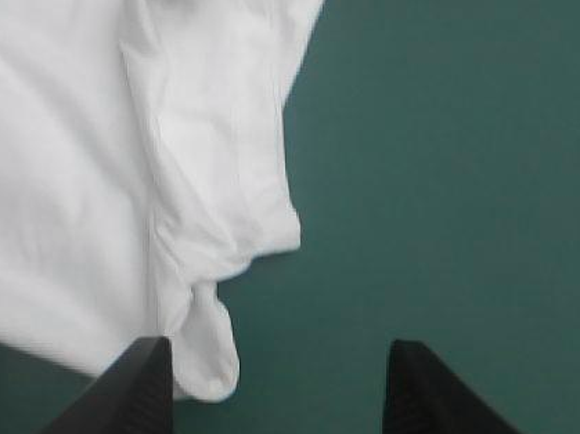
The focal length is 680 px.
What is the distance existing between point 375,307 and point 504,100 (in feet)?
0.439

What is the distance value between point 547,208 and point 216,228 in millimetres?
178

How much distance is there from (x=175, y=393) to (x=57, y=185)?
0.113 m

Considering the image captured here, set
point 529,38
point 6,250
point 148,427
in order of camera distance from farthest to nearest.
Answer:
point 529,38 → point 6,250 → point 148,427

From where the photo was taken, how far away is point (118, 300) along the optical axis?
326 mm

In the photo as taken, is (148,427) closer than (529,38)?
Yes

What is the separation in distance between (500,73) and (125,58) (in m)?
0.200

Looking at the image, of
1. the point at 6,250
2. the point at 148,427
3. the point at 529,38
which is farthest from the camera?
the point at 529,38

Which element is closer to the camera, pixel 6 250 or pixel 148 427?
pixel 148 427

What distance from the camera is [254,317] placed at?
34.0 centimetres

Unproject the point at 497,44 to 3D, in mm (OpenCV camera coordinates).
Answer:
(113, -94, 378)

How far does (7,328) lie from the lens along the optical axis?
30.6 cm

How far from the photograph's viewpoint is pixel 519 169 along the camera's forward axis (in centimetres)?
37.0

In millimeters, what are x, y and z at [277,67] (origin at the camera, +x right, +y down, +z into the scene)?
(-6, -78, 353)

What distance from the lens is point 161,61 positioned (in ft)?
1.127

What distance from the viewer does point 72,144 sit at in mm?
327

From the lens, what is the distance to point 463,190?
36.4cm

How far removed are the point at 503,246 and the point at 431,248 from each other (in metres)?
0.039

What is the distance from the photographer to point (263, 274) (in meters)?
0.343

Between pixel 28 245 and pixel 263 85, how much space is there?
13.9cm

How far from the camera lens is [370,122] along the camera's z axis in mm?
362

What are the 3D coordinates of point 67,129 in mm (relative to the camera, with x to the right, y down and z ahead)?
(-108, -42, 328)
